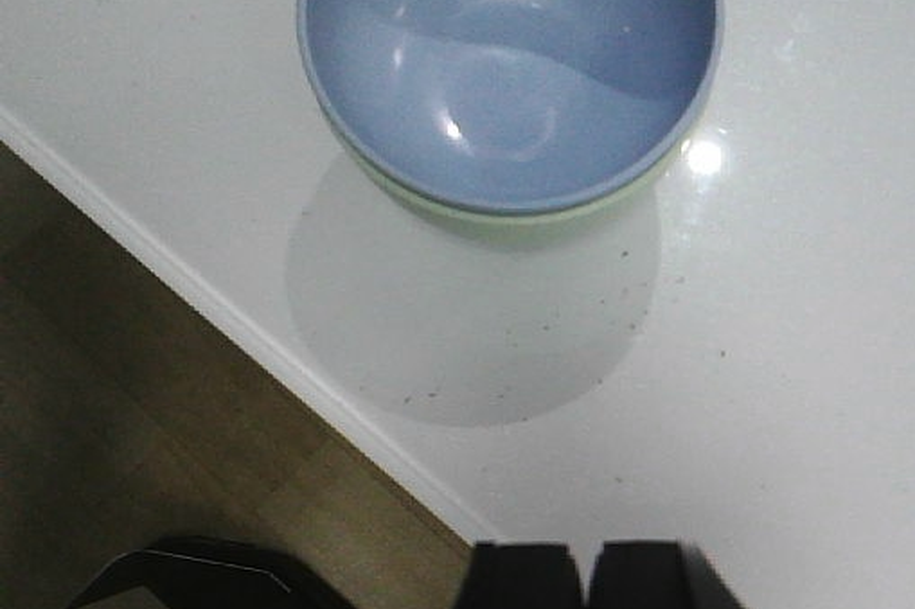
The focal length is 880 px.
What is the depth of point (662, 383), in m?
0.321
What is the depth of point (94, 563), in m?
1.067
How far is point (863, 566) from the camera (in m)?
0.303
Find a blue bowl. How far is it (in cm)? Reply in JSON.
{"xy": [506, 87], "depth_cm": 33.6}
